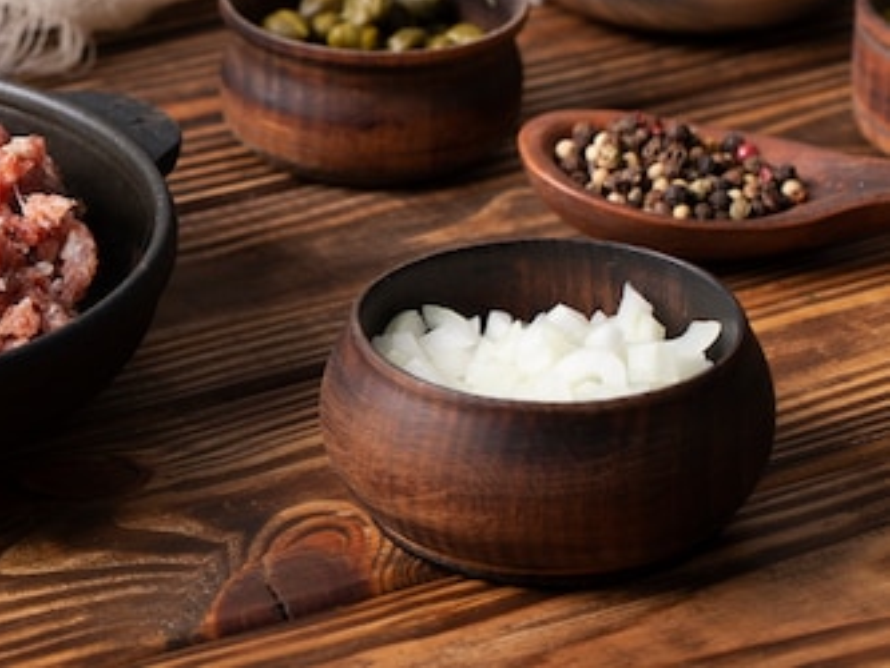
**Question:** Could you tell me how long the chopped onion at pixel 549,351 is in the real world, in centimeters? No need to be exact. Spell it out.
**Answer:** Eight centimetres

**Question:** Of the two, the brown ceramic bowl at pixel 546,450 and the clay bowl with capers at pixel 378,70, which is closest to the camera?
**Answer:** The brown ceramic bowl

**Question:** What gripper opening do I need for the brown ceramic bowl at pixel 546,450, in centimeters? No need to be exact. Spell it out.
**Answer:** Ten centimetres

